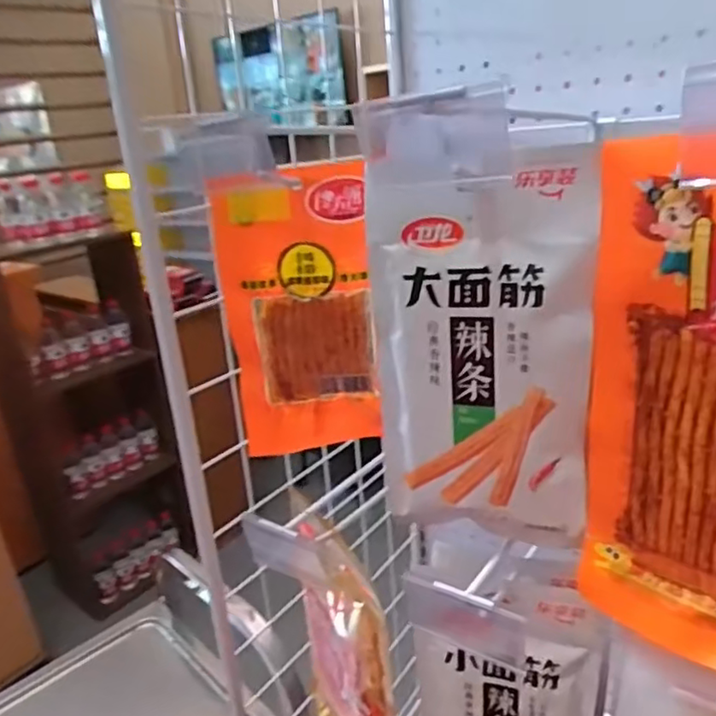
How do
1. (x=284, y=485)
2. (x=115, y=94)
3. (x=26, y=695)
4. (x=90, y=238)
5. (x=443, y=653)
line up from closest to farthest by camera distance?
1. (x=115, y=94)
2. (x=443, y=653)
3. (x=284, y=485)
4. (x=26, y=695)
5. (x=90, y=238)

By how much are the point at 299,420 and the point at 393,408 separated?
11.3 centimetres

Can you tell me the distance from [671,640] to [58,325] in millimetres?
2187

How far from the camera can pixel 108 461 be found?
6.707ft

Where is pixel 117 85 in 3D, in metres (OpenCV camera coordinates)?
(-0.157, -0.177, 0.404)

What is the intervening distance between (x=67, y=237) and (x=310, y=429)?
165.4 cm

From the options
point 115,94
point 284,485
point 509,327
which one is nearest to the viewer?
point 509,327

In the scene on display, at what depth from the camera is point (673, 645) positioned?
0.34 meters

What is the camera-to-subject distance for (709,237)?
28.2 cm

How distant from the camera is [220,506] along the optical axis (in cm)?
52.4

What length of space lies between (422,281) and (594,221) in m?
0.10

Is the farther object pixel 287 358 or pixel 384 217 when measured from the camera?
pixel 287 358

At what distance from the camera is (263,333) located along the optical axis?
0.46 metres

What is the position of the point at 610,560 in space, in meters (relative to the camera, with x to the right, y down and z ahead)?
(0.148, 0.119, 0.363)

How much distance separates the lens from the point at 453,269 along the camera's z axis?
0.35m

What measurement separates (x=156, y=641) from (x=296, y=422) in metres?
0.75

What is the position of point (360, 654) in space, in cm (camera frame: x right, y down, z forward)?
(0.2, 24.3, 51.0)

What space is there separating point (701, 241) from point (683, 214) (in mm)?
15

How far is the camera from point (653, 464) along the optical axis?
332 mm

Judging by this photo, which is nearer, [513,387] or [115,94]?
[513,387]

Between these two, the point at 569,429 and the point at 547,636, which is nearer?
the point at 569,429

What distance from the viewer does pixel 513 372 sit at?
0.35 metres

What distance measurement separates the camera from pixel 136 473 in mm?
2205
